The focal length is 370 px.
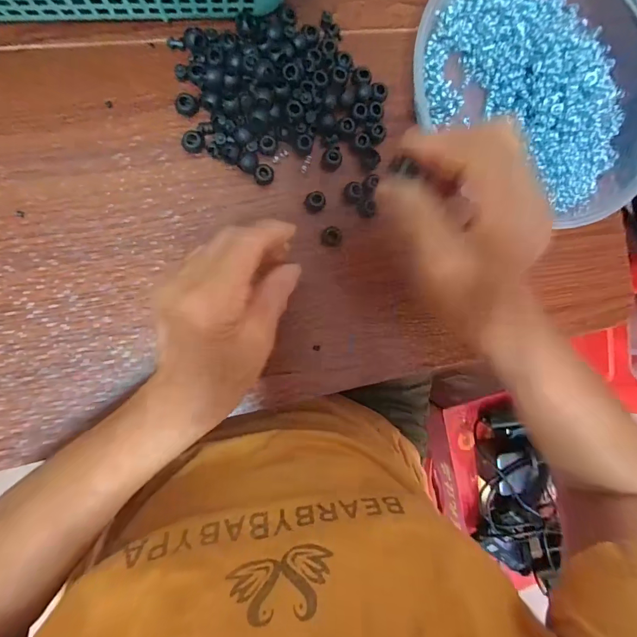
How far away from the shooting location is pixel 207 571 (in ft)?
0.700

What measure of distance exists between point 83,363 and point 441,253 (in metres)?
0.253

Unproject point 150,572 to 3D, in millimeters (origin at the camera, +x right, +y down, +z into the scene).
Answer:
(-89, 132, 213)

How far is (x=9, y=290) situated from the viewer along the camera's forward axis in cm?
25.8

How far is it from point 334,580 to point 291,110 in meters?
0.297

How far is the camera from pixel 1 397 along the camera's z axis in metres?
0.260

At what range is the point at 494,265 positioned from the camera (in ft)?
0.573

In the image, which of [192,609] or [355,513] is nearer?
[192,609]

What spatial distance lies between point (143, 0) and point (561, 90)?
31.1cm

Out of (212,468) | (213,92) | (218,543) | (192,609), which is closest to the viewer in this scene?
(192,609)

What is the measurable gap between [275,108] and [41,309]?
0.726ft

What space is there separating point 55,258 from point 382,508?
0.277 m

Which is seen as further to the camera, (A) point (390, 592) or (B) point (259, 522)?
(B) point (259, 522)

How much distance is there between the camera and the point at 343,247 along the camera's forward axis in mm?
294

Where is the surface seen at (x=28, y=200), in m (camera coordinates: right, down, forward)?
(-0.200, -0.084, 0.252)

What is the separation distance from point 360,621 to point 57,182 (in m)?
0.323

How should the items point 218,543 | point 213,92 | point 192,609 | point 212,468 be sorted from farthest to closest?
point 212,468 > point 213,92 > point 218,543 > point 192,609

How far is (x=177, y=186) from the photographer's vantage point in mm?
272

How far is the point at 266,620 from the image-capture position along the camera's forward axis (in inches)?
7.63

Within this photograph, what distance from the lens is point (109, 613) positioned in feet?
0.652

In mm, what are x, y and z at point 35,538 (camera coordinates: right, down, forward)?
(-148, 113, 209)

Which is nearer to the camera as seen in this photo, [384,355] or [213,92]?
[213,92]

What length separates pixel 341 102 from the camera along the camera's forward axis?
0.891 feet
